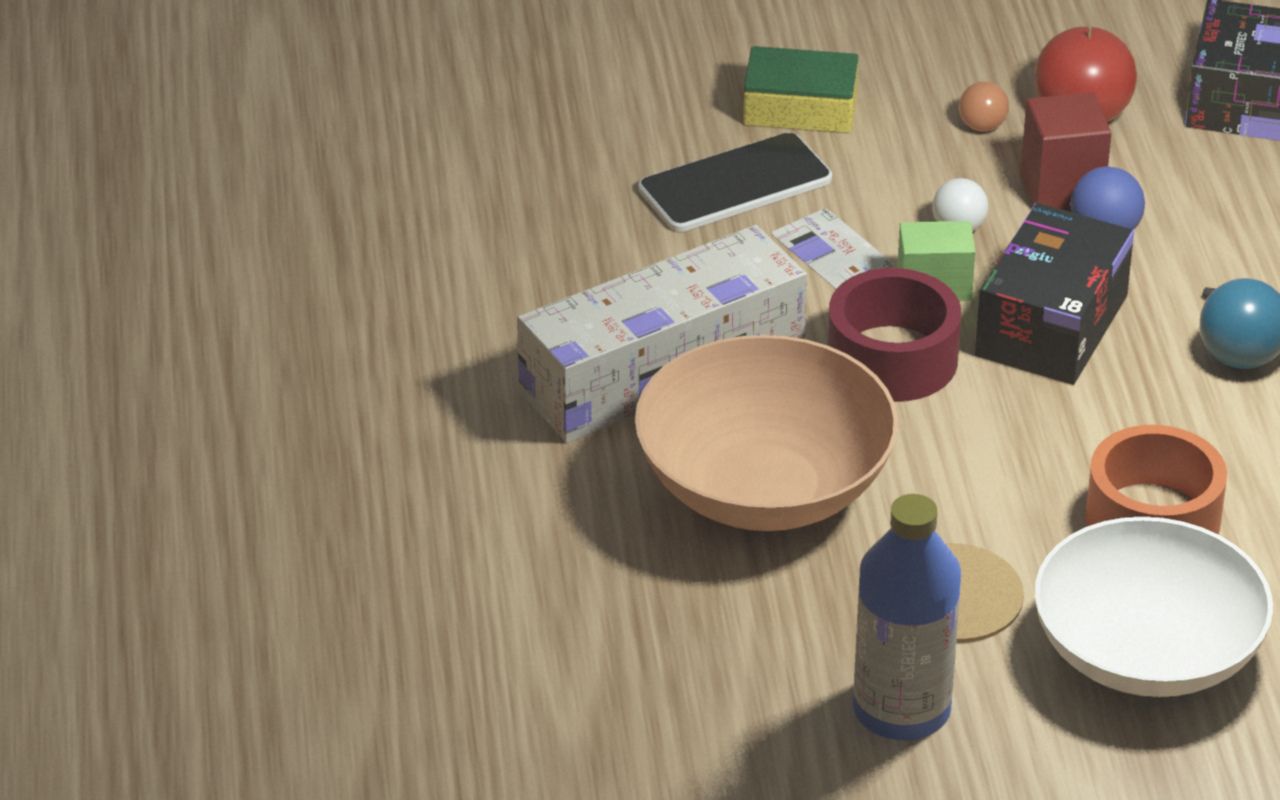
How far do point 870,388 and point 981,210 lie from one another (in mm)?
259

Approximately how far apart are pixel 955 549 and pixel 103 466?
2.012 ft

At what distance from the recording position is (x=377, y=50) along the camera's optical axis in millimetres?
3187

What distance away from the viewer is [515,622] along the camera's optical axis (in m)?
2.678

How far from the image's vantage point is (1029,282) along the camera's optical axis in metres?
2.856

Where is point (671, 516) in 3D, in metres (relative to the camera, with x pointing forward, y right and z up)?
(2.760, 0.022, -0.083)

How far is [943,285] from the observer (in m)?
2.880

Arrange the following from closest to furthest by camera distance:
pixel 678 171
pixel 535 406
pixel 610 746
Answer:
pixel 610 746, pixel 535 406, pixel 678 171

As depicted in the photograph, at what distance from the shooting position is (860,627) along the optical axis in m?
2.556

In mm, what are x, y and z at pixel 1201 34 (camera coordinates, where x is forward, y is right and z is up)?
(3099, 447, 291)

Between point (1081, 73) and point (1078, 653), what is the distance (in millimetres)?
634

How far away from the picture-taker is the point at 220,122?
311.3cm

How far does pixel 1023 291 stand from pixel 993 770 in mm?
428

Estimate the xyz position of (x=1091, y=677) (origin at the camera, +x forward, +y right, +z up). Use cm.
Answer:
(259.7, 30.1, -18.5)

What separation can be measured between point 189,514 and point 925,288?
56.9 cm

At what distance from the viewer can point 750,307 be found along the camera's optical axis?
284.2 cm

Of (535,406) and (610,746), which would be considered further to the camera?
(535,406)

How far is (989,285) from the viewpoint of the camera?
285.3 centimetres

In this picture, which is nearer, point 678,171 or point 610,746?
point 610,746

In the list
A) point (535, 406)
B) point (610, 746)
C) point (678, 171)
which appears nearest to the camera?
point (610, 746)

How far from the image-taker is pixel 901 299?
2.901 meters

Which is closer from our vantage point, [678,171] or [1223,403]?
[1223,403]

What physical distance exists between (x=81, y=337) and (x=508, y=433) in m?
0.339
